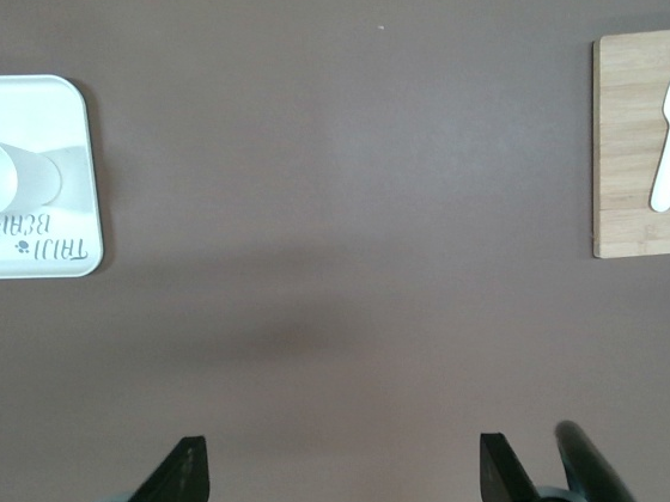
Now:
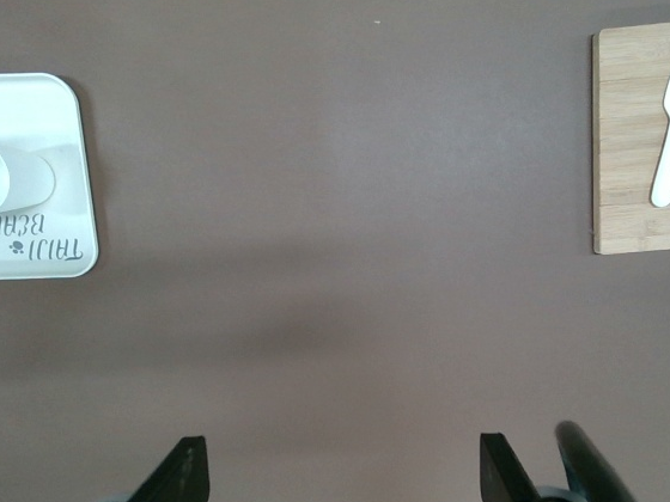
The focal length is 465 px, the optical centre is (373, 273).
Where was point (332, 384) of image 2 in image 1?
[333, 385]
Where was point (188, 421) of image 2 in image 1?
[188, 420]
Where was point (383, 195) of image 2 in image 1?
[385, 198]
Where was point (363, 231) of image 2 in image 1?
[365, 233]
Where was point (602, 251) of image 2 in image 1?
[602, 255]
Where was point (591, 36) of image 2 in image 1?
[592, 43]
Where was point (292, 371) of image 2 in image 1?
[294, 371]
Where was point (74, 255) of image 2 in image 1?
[79, 255]
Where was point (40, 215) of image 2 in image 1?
[46, 215]
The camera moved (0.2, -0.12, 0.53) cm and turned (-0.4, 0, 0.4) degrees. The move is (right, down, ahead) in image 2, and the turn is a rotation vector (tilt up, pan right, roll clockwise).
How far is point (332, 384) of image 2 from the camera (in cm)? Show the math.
Same point in image 1: (333, 385)
Lens distortion: small
With the camera's turn undone = (333, 385) rotated by (0.4, 0, -0.4) degrees = (334, 382)
Shift in x = 334 - 332 = 2 px, too small to triangulate
Depth ≈ 56.1 cm
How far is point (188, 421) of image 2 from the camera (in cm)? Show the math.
Same point in image 1: (188, 420)
Lens distortion: small
With the camera's turn undone = (188, 420) rotated by (0.4, 0, -0.4) degrees = (189, 418)
Shift in y = 418 - 421 = -3 px, too small to triangulate
Depth ≈ 56.9 cm
